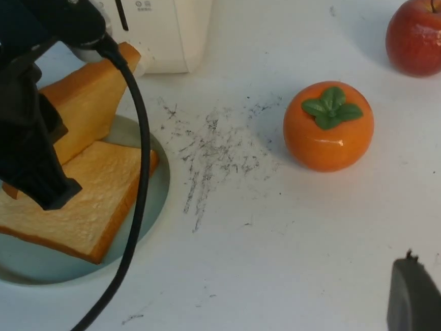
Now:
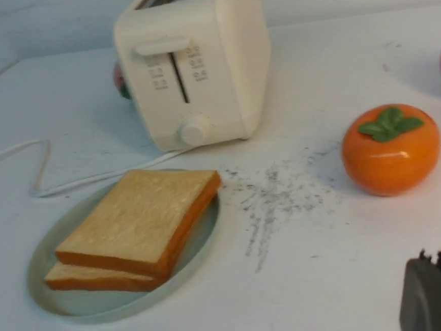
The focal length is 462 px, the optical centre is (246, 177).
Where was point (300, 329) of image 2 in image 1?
[229, 295]
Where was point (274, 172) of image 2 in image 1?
[214, 120]
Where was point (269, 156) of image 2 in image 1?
[210, 100]
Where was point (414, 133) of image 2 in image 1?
[353, 124]
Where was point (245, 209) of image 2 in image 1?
[184, 158]
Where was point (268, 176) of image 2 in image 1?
[208, 124]
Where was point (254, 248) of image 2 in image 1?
[191, 206]
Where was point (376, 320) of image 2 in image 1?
[294, 292]
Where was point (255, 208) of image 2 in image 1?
[194, 159]
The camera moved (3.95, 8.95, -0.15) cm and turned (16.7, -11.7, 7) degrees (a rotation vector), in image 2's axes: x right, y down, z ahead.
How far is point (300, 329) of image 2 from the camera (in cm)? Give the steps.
Match in image 1: (229, 295)
Lens distortion: small
Without the rotation = (229, 295) rotated by (-16.7, 11.7, -7) degrees = (355, 454)
Disparity in y = 454 - 329 = 125 px
Pixels from centre = 454 - 177 = 277 px
Depth = (focal length × move down - pixels from centre × move ahead) / disparity = (462 × 8.95 - 277 × (-0.15)) / 125 = (4134.9 - (-41.55)) / 125 = 4176.45 / 125 = 33.4 cm
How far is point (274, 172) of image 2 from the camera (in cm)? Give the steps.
Match in image 1: (214, 120)
Lens distortion: small
Without the rotation = (214, 120) rotated by (-16.7, 11.7, -7) degrees = (311, 254)
Disparity in y = 254 - 172 = 82 px
Pixels from centre = 254 - 177 = 77 px
Depth = (focal length × move down - pixels from centre × move ahead) / disparity = (462 × 8.95 - 77 × (-0.15)) / 82 = (4134.9 - (-11.55)) / 82 = 4146.45 / 82 = 50.6 cm
